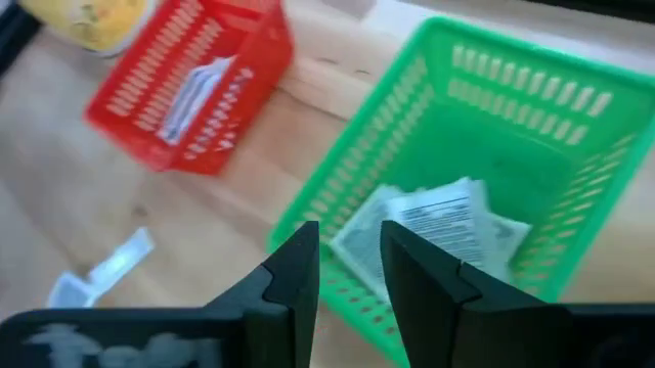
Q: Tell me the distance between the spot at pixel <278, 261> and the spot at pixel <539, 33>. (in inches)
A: 9.1
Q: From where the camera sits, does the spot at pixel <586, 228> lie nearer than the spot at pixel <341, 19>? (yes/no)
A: yes
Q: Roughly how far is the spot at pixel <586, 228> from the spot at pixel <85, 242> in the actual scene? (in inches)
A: 13.8
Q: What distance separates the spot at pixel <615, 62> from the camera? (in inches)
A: 7.5
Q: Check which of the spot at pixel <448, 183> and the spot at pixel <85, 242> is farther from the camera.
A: spot at pixel <85, 242>
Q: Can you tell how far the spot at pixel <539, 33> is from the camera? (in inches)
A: 8.3
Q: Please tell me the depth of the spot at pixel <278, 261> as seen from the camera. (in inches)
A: 3.0
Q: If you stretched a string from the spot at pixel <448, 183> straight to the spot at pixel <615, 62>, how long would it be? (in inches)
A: 4.6
